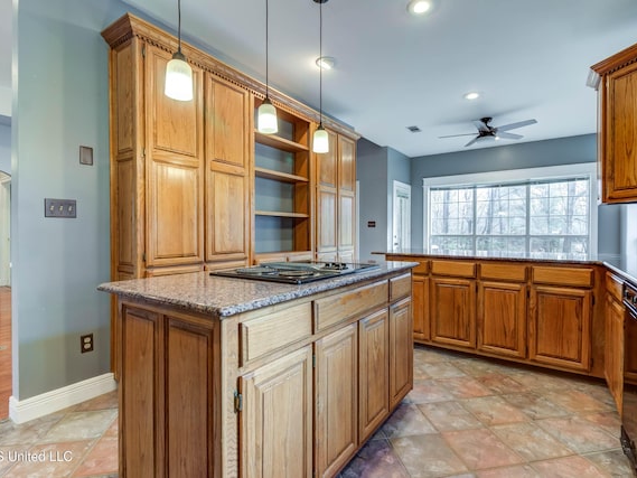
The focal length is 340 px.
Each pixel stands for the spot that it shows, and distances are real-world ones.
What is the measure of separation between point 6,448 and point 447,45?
3.93 meters

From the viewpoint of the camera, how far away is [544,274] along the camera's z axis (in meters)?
2.60

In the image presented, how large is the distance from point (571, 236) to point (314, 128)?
4.71 meters

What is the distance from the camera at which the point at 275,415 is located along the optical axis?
3.81 feet

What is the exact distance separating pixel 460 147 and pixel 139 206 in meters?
5.48

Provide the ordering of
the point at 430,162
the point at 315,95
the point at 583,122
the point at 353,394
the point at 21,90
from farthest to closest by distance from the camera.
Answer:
the point at 430,162 → the point at 583,122 → the point at 315,95 → the point at 21,90 → the point at 353,394

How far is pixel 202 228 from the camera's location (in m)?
2.58

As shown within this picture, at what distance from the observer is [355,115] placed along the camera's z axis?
455cm

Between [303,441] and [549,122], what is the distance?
531 centimetres

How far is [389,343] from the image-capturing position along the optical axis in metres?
1.91

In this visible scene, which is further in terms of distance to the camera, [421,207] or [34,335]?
[421,207]

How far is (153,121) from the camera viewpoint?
2.30m

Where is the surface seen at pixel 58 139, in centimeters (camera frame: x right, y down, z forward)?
(-162, -62, 223)

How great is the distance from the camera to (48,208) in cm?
219

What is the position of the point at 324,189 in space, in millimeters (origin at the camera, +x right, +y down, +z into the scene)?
(71, -566, 3944)

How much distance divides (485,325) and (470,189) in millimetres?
4160

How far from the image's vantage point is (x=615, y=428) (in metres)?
1.92

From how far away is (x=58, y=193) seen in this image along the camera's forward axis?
2.23m

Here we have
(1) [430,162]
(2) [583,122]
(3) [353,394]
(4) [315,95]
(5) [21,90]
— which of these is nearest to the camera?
(3) [353,394]

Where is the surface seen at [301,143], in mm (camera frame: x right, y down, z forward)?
(-180, -1064, 3856)

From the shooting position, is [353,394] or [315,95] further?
[315,95]

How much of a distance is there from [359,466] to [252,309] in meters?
1.14

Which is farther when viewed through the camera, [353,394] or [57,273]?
[57,273]
